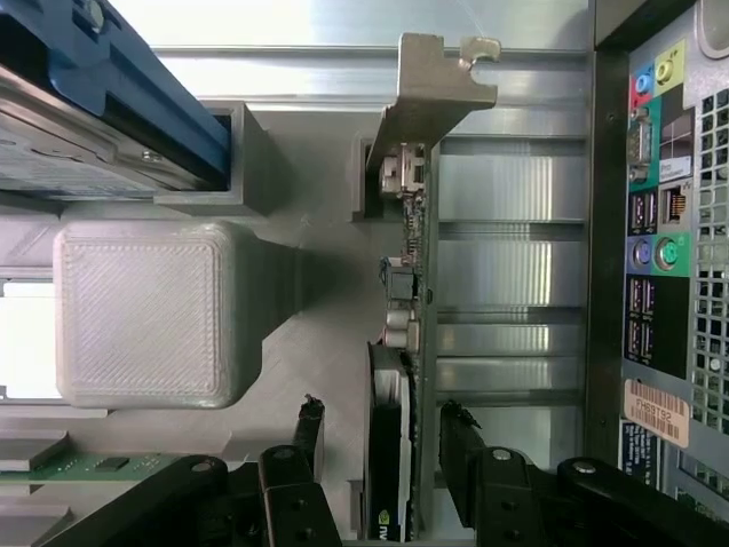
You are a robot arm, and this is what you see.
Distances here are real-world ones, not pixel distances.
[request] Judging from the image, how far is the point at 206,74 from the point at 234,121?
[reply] Approximately 63 millimeters
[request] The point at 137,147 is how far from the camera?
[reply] Approximately 110 millimeters
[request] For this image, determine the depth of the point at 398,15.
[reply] Approximately 209 millimeters
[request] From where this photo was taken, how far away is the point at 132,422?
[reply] Approximately 205 millimeters
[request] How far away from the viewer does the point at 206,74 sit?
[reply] Approximately 209 millimeters
